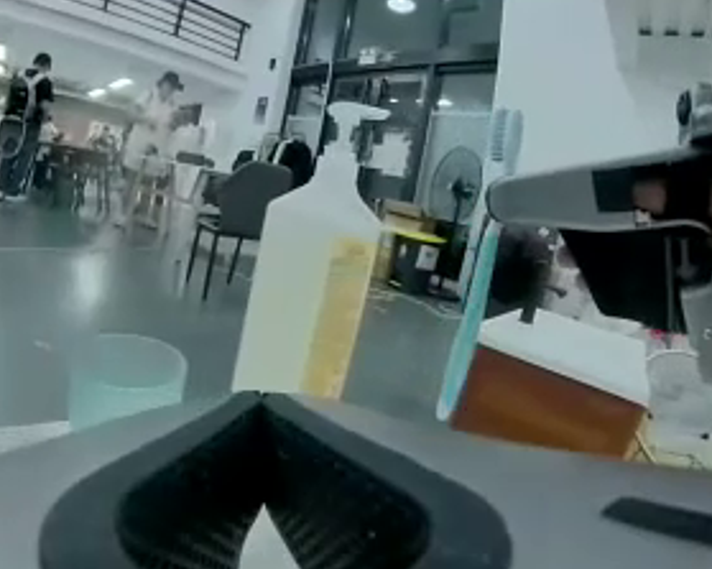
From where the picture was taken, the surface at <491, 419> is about 3.1 ft away.
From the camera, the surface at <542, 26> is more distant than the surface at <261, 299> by 9.6 ft.
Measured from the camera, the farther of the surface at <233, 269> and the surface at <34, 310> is the surface at <233, 269>.
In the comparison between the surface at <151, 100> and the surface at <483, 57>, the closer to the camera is the surface at <151, 100>.
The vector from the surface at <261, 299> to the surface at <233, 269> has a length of 7.4 ft.
